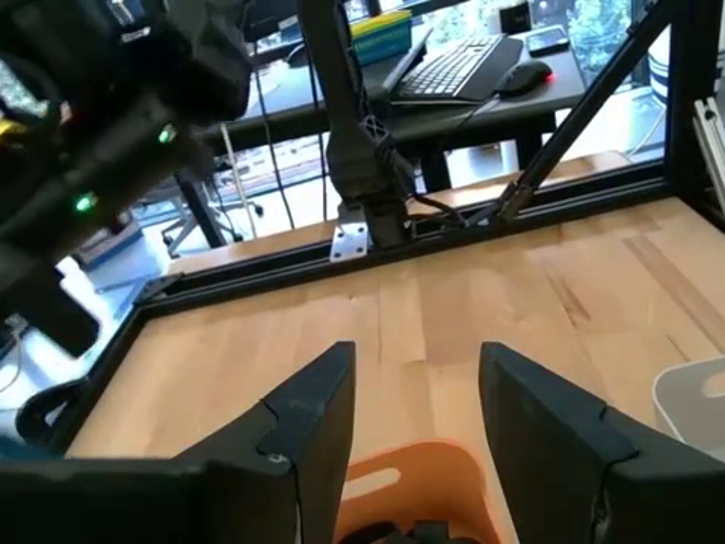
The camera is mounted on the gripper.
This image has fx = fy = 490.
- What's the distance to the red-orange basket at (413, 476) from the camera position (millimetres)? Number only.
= 299
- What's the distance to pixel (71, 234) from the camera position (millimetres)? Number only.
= 260
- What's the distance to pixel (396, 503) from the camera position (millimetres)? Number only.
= 303
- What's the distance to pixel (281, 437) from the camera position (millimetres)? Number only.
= 63
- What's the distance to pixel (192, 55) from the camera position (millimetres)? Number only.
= 288
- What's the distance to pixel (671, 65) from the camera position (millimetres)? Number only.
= 499
